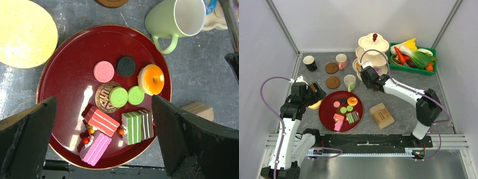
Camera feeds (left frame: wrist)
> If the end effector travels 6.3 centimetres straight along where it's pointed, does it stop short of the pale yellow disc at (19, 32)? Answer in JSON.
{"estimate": true}
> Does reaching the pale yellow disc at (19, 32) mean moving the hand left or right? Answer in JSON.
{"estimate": "left"}
